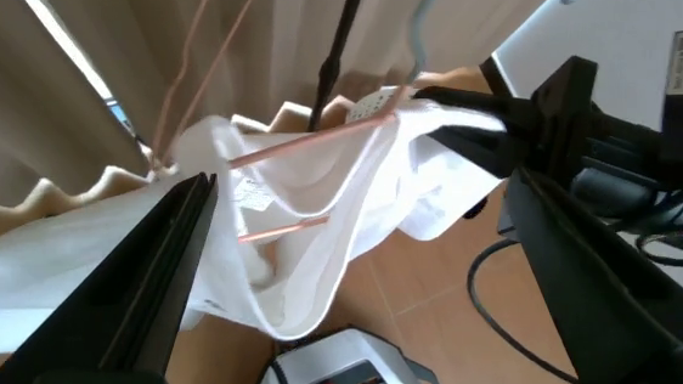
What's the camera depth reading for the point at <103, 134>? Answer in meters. 1.01 m
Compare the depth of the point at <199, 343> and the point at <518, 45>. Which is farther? the point at <518, 45>
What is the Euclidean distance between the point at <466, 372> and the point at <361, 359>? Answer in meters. 0.49 m
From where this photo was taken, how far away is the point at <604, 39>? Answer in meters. 1.25 m
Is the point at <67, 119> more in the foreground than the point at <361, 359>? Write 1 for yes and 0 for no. 1
